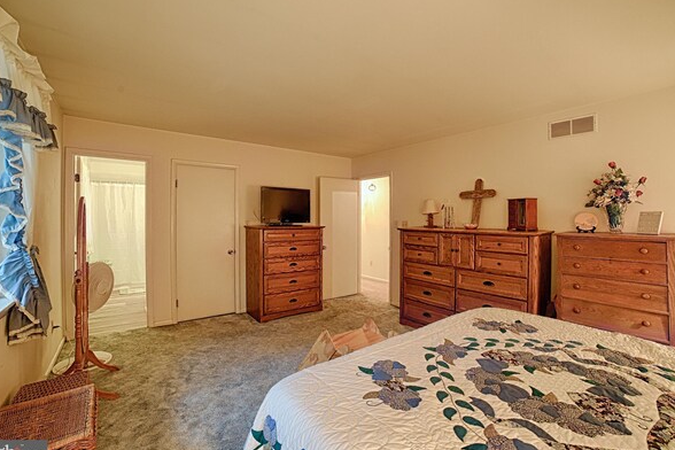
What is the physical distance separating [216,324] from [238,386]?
63.7 inches

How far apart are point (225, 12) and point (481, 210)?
10.6 feet

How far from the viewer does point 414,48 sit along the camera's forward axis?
74.1 inches

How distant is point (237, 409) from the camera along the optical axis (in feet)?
6.97

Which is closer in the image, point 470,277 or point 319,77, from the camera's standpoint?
point 319,77

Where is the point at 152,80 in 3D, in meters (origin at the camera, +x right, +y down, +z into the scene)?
(-1.43, -1.11, 2.34)

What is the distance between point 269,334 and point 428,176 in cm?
288

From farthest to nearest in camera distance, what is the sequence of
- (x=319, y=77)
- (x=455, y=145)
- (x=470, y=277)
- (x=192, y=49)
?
(x=455, y=145) > (x=470, y=277) > (x=319, y=77) > (x=192, y=49)

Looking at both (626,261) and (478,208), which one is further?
(478,208)

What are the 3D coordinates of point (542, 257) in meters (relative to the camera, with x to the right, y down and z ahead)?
(1.92, 0.31, 2.89)

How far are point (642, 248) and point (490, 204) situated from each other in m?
1.45

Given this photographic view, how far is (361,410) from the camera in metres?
0.98

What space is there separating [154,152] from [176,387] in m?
2.69

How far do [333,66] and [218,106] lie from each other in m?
1.35

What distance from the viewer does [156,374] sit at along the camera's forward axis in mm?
2584

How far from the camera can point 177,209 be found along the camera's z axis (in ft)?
12.7

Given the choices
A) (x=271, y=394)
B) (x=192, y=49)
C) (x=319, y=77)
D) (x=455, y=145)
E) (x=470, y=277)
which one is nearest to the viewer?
(x=271, y=394)

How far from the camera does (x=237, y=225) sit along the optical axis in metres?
4.30

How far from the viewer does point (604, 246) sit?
2402 millimetres

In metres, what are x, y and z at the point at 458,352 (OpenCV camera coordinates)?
(0.55, 0.58, 1.40)

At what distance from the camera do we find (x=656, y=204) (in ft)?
8.22

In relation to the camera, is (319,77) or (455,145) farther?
(455,145)

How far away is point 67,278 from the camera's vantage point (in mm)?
3239
